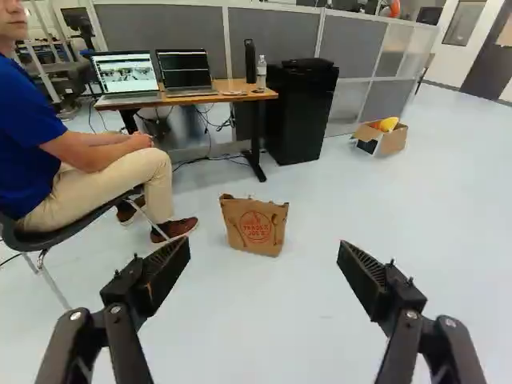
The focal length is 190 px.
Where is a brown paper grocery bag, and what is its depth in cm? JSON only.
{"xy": [254, 227], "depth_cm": 106.2}
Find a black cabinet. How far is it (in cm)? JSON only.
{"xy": [301, 112], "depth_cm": 161.6}
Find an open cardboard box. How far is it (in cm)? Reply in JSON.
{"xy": [390, 143], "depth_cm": 201.4}
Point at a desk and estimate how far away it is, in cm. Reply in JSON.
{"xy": [192, 100], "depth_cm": 103.7}
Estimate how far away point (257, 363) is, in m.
0.748
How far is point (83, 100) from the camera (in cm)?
349.9
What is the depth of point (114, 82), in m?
1.065
